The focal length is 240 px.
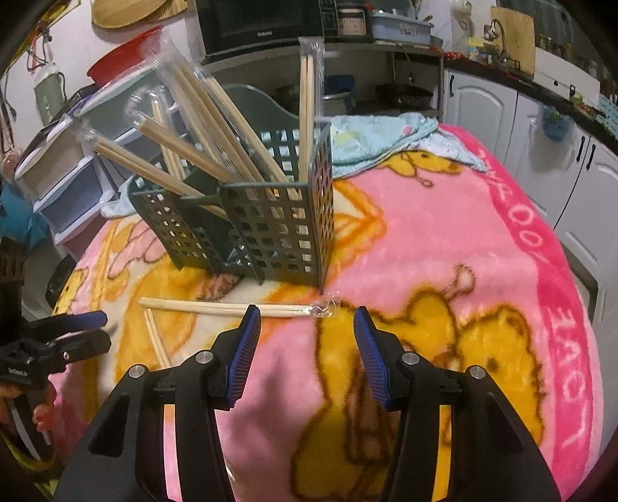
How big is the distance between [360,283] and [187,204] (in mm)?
157

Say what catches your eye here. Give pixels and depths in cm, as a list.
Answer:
- crumpled light blue towel [386,135]: 36.2 cm
- dark green slotted utensil holder [270,224]: 16.0 cm

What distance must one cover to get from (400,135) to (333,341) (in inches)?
14.52

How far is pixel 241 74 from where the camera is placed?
2.612 ft

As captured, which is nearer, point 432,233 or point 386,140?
point 432,233

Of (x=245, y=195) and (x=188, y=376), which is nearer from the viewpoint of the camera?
(x=188, y=376)

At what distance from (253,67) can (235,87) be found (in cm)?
96.7

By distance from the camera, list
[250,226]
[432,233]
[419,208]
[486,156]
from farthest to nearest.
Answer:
[486,156]
[419,208]
[432,233]
[250,226]

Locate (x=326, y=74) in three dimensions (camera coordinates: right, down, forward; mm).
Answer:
(104, -923, 966)

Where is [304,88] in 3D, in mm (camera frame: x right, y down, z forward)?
(-2, -126, 150)

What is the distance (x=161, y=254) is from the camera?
0.269 m

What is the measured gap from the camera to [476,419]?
1.66 inches

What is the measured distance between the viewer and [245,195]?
0.144 metres

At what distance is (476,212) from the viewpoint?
0.786ft

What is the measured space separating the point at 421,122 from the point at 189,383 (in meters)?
0.561

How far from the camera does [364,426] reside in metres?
0.125

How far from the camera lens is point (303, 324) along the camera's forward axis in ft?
0.607

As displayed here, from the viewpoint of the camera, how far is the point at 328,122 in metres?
0.157
